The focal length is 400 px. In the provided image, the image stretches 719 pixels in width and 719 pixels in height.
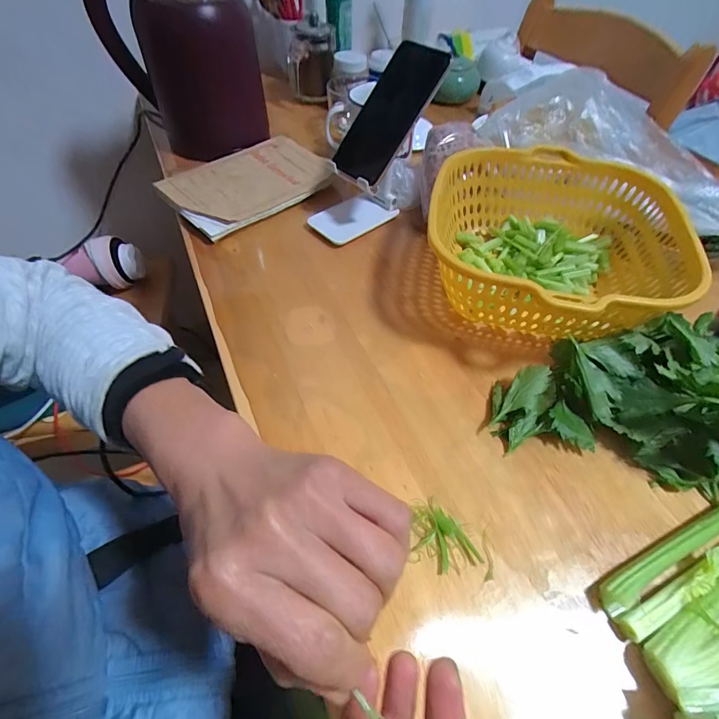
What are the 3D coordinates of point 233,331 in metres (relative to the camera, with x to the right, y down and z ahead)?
(-0.124, -0.028, 0.400)

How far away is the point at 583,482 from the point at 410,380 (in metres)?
0.16

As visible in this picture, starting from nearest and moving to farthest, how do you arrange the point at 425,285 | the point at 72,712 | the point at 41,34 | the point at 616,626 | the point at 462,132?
the point at 72,712 → the point at 616,626 → the point at 425,285 → the point at 462,132 → the point at 41,34

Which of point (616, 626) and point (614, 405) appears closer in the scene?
point (616, 626)

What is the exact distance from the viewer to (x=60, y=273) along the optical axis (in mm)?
302

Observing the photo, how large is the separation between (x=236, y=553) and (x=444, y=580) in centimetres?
17.7

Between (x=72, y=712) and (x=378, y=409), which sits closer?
(x=72, y=712)

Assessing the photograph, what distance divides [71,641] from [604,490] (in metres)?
0.35

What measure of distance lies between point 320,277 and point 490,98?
1.713 feet

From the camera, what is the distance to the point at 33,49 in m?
0.71

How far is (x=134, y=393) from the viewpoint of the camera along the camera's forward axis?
24.1cm

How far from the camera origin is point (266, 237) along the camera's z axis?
512 millimetres

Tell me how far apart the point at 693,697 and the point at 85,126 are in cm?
114.2

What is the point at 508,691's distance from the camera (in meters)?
0.24

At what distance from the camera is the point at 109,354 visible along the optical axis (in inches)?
10.03

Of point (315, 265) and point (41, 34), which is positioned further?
point (41, 34)

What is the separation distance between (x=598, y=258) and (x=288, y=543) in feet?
1.48

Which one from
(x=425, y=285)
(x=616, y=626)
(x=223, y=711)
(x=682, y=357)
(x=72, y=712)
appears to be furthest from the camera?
(x=425, y=285)

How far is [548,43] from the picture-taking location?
951mm

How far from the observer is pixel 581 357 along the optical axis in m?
0.33

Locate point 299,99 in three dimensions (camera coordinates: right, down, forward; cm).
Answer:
(-11.8, -51.2, 79.8)

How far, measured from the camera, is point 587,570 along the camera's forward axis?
27.4cm

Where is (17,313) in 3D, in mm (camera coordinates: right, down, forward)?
(-219, -30, 259)
